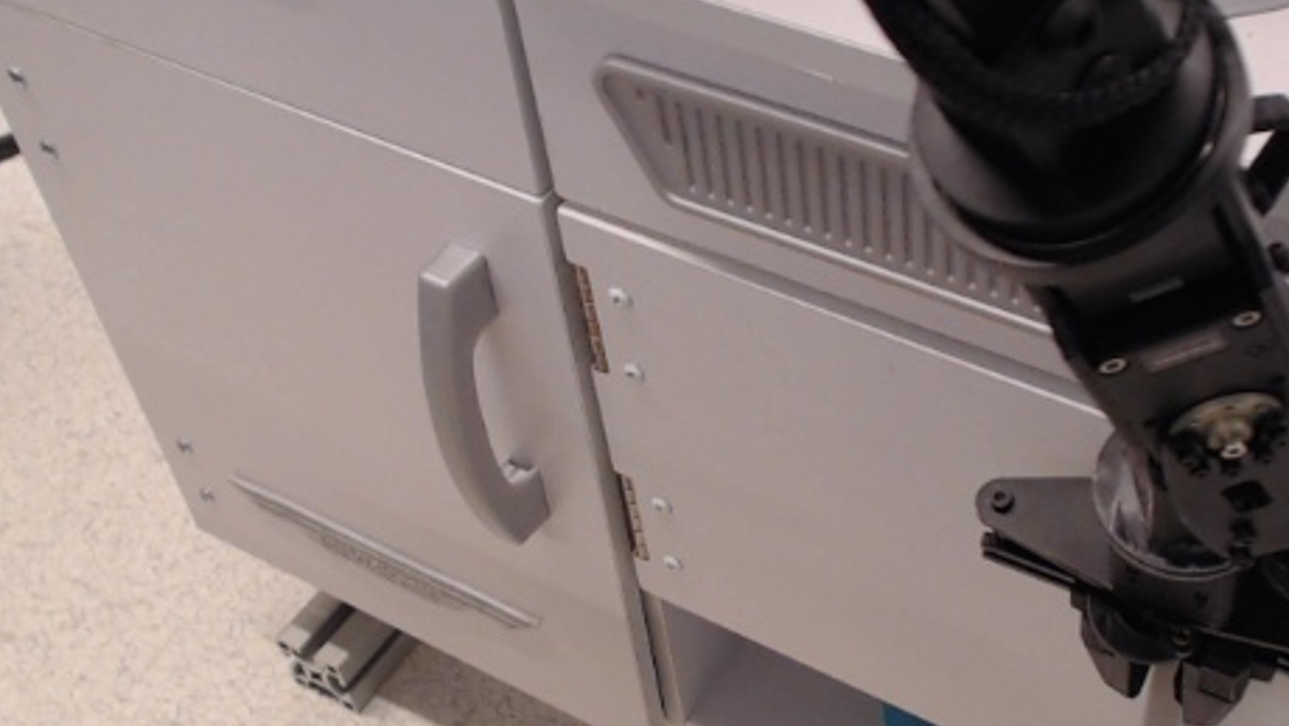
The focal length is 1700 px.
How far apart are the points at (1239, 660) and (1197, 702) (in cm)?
3.2
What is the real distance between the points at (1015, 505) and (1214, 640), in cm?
5.7
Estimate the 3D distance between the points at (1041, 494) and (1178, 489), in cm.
10.5
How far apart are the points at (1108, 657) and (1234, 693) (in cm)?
3.4
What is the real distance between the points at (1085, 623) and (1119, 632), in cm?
0.9
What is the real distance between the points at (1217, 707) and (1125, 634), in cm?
3.5
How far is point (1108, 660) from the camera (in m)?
0.429
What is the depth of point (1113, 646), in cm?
41.8
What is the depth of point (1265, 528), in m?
0.327
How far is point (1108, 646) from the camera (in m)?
0.419
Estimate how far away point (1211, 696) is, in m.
0.417
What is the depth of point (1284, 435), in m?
0.293
